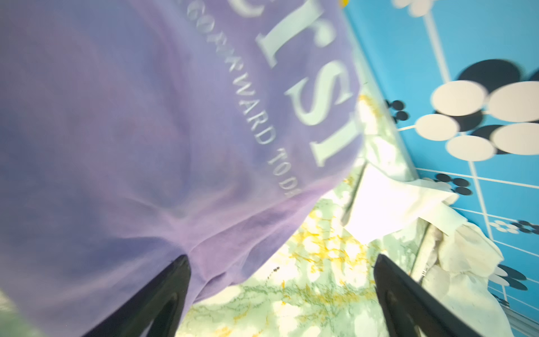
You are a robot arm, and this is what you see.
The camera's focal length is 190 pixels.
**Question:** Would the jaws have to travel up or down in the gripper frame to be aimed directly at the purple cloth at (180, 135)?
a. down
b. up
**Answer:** b.

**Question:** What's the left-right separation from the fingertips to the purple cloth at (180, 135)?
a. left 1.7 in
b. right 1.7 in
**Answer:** a.

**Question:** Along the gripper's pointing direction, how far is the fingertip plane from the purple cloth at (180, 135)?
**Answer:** 0.7 in

